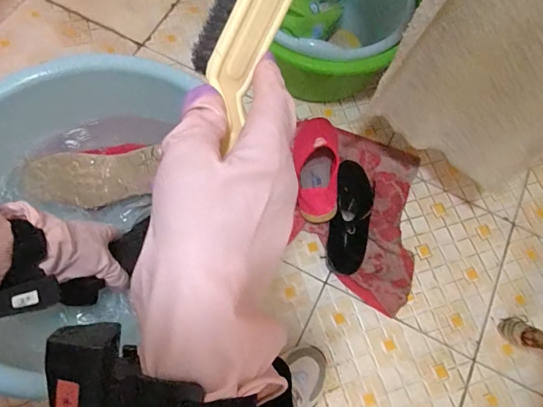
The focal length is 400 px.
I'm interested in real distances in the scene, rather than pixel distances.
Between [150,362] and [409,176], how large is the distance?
73.9cm

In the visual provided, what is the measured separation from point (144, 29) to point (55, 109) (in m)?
0.42

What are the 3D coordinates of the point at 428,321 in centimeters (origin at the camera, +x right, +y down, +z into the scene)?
(28.2, 21.1, 72.5)

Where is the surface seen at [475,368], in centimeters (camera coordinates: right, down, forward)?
(35.0, 28.4, 69.4)

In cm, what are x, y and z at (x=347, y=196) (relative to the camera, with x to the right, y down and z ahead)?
(14.4, -1.2, 76.5)

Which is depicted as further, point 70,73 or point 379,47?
point 379,47

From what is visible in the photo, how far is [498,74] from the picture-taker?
507 mm

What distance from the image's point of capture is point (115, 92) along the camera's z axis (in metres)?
0.60

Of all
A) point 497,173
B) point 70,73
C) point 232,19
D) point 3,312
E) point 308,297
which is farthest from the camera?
point 308,297

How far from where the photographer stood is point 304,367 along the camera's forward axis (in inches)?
25.16

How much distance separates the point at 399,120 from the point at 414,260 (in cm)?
26.3

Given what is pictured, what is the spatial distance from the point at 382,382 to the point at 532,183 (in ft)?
1.68

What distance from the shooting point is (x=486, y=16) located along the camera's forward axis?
43.5 cm

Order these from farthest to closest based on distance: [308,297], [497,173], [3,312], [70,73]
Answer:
[308,297]
[497,173]
[70,73]
[3,312]

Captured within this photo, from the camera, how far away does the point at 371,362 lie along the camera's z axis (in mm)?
693

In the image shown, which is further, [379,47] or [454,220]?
[454,220]

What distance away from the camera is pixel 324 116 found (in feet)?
2.84

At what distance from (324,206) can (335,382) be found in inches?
11.61

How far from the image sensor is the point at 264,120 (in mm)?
204

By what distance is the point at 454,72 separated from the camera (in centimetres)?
53.2

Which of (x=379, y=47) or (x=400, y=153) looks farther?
(x=400, y=153)

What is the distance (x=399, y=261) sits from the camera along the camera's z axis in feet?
2.45

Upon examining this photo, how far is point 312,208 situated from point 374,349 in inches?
10.43
